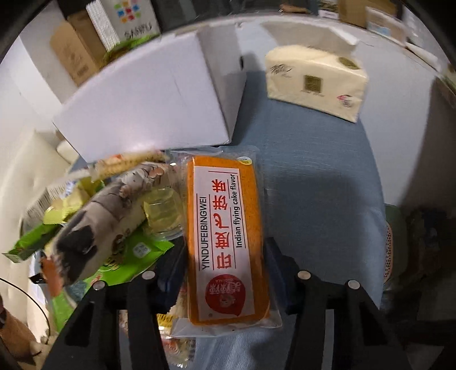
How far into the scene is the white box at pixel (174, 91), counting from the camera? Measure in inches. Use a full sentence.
The white box at pixel (174, 91) has a depth from the camera of 5.4 in.

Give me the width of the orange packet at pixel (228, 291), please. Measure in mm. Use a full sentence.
The span of the orange packet at pixel (228, 291) from edge to edge is 50 mm.

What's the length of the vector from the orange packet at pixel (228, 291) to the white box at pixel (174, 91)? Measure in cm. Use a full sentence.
Between the orange packet at pixel (228, 291) and the white box at pixel (174, 91), the distance is 16.8 cm.

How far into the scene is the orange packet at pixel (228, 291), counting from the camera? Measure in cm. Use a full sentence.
In camera coordinates, the orange packet at pixel (228, 291) has a depth of 9.8 cm.

